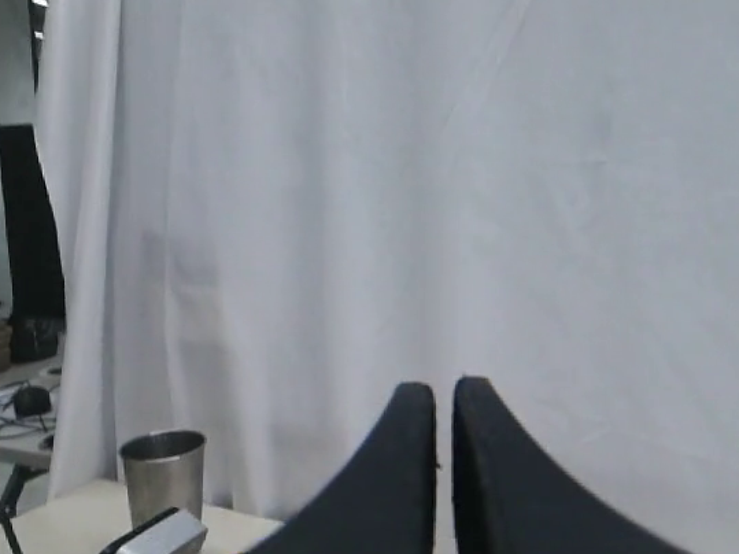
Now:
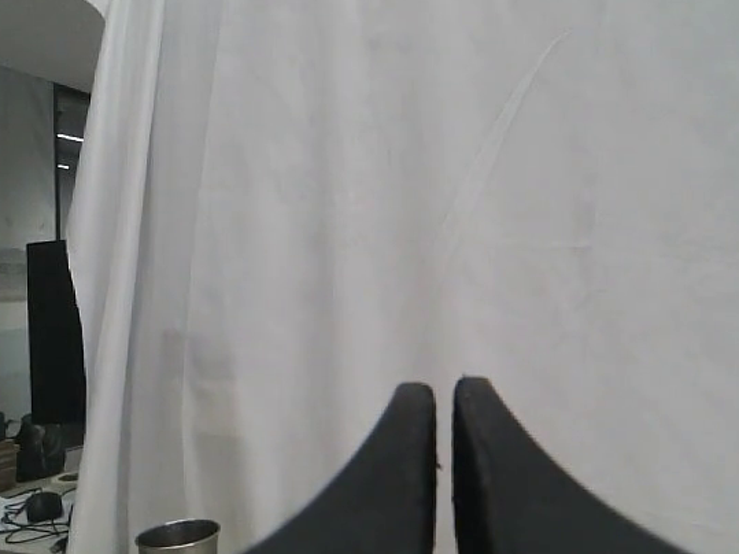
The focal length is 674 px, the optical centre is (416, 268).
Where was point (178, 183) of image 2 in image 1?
[153, 73]
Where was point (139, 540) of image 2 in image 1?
[123, 452]
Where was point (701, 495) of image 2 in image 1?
[698, 426]
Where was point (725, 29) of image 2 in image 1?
out of view
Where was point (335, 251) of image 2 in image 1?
[325, 157]
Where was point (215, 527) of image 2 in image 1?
[202, 439]
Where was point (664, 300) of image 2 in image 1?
[679, 225]
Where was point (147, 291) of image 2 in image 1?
[124, 191]
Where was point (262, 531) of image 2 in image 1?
[250, 439]
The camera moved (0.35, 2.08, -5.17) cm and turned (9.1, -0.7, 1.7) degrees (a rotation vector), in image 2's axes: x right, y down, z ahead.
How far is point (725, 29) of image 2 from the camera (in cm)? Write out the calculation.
Match in image 1: out of view, so can't triangulate
Depth ≈ 64.2 cm
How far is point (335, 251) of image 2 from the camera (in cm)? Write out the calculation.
Match in image 1: (325, 157)
Lens distortion: small
Without the rotation = (325, 157) rotated by (-9.1, 0.7, -1.7) degrees = (333, 268)
Parallax in y = 268 - 251 = 17 px
Pixels from centre = 268 - 268 = 0 px
Depth = (focal length * move down - pixels from centre * move ahead) / parallax = (674 * 2.08 - 0 * (-5.17)) / 17 = (1401.92 - 0) / 17 = 1401.92 / 17 = 82.5 cm
